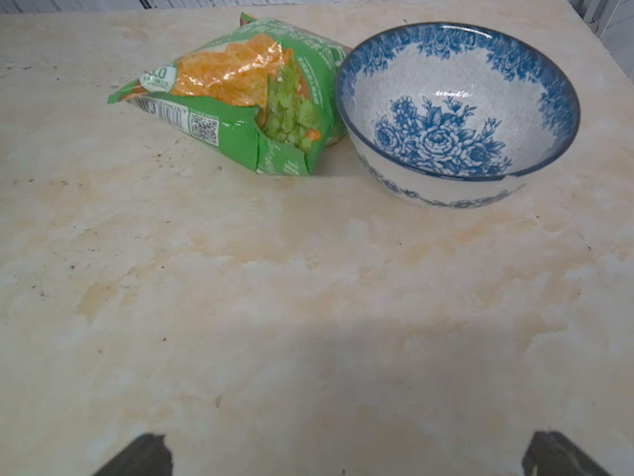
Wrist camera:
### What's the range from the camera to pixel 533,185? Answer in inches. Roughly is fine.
Depth: 8 inches.

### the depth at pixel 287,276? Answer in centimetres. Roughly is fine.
Somewhere near 19 centimetres.

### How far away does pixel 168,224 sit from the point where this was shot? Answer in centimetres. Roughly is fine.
Pixel 168,224 sits about 22 centimetres away.

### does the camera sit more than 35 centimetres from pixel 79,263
No

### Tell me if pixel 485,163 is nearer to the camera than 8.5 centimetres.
No

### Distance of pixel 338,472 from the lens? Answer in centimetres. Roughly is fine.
Looks like 15 centimetres.

